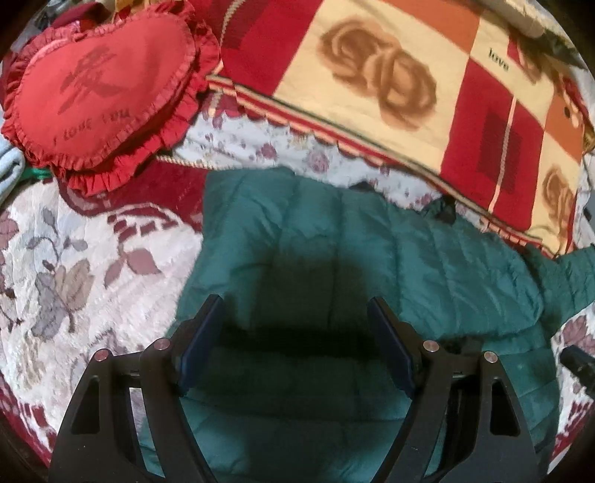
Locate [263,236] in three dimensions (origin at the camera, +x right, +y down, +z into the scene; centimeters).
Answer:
(-2.2, -0.5, 16.7)

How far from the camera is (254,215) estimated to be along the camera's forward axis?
176 millimetres

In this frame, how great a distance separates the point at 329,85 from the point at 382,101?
0.080 metres

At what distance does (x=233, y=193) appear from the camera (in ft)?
0.623

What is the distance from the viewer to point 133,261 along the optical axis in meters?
0.204

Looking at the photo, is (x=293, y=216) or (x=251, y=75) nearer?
(x=293, y=216)

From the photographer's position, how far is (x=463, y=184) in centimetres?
28.9

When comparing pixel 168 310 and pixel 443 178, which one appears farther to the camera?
pixel 443 178

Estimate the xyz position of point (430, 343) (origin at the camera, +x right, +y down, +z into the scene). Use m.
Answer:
(0.052, 0.039, 0.071)

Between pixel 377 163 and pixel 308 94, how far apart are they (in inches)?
5.53

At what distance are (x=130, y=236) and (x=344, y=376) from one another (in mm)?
271

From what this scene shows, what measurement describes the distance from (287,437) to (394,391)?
0.234 ft

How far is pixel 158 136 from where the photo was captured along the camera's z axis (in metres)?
0.289

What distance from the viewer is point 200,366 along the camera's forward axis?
7.6 cm

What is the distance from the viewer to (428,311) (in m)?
0.137

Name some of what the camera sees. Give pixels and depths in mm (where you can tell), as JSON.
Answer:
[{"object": "red heart-shaped ruffled pillow", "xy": [100, 93]}, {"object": "dark green quilted puffer jacket", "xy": [334, 241], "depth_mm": 171}]

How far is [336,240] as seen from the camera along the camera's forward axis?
0.172 metres

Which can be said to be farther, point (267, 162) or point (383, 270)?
point (267, 162)
